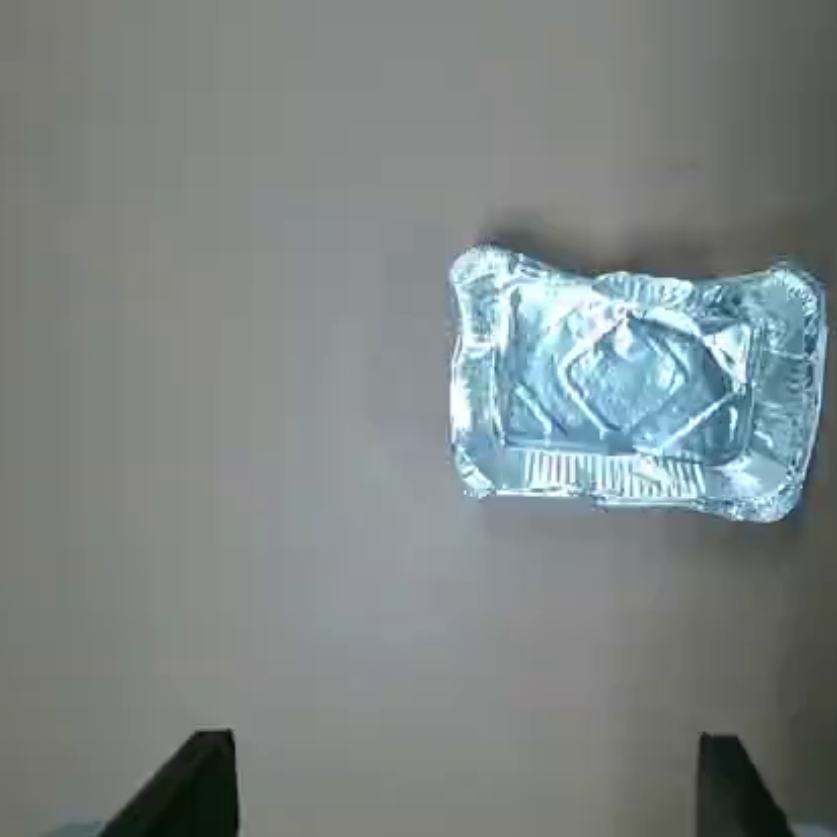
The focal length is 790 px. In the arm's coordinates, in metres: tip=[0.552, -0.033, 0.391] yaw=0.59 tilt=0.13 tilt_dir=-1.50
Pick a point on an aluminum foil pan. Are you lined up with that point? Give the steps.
Aluminum foil pan: pixel (621, 390)
Spot straight below the gripper: (548, 430)
Error right in the picture: about 0.049 m
Error up in the picture: about 0.028 m
Picture right, in the arm's axes = (cos(yaw), sin(yaw)) = (cos(0.59), sin(0.59)) = (0.831, 0.556)
Picture up, in the arm's axes = (-sin(yaw), cos(yaw)) = (-0.556, 0.831)
Move = error right * picture right + error up * picture up = 0.049 * (0.831, 0.556) + 0.028 * (-0.556, 0.831) = (0.025, 0.051) m
Goal = tip + move = (0.552, -0.033) + (0.025, 0.051) = (0.577, 0.018) m
Length of the move = sqrt(0.025^2 + 0.051^2) = 0.057 m
Lined up (within 0.02 m)? 0.057 >= 0.02, so no
